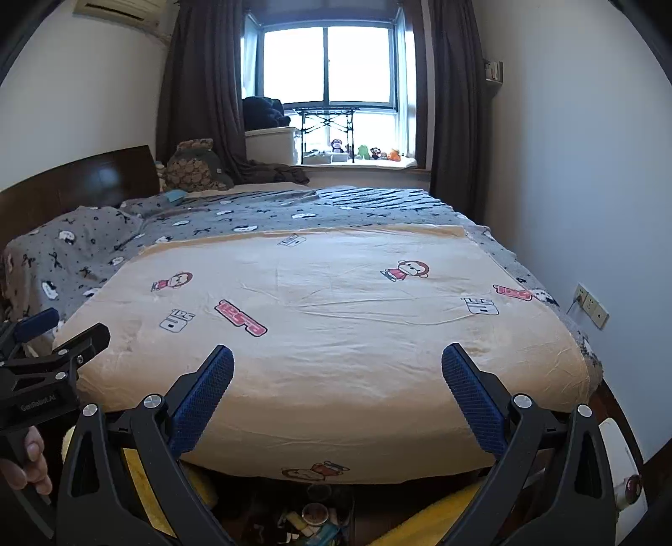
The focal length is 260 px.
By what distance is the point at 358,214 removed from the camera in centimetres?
96.3

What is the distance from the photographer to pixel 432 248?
0.69m

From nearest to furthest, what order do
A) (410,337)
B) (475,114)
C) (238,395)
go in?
(238,395) → (410,337) → (475,114)

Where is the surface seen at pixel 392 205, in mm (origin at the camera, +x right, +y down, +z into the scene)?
(264, -327, 1136)

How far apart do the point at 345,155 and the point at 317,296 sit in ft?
6.27

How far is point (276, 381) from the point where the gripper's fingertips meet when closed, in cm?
23.8

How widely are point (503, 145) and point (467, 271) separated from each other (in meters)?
1.53

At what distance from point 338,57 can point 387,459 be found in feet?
9.70

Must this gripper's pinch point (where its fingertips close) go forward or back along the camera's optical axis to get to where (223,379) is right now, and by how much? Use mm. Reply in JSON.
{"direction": "back", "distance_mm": 29}

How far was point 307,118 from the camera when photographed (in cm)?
202.8

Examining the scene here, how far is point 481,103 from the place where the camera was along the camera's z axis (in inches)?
53.12

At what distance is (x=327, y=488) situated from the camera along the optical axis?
494 mm

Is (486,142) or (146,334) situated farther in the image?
(486,142)

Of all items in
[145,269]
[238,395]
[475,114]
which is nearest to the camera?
[238,395]

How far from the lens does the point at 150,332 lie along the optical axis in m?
0.40

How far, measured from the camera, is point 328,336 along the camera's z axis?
404mm

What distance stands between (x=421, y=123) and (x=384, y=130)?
773 millimetres

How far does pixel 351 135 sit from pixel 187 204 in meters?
1.51

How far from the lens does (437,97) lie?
4.641ft

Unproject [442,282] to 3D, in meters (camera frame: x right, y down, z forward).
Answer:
(0.240, 0.013, 0.540)

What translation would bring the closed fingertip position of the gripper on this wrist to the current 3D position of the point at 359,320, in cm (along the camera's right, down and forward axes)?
(4.2, 3.8, 30.8)

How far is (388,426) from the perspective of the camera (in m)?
0.28

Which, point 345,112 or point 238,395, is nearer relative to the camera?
point 238,395

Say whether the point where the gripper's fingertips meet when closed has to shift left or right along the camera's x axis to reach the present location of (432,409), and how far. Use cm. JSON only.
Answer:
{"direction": "right", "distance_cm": 12.5}

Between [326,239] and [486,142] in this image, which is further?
[486,142]

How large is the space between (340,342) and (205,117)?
198.6 cm

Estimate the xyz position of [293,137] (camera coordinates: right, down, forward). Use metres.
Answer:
(-0.313, -1.060, 1.758)
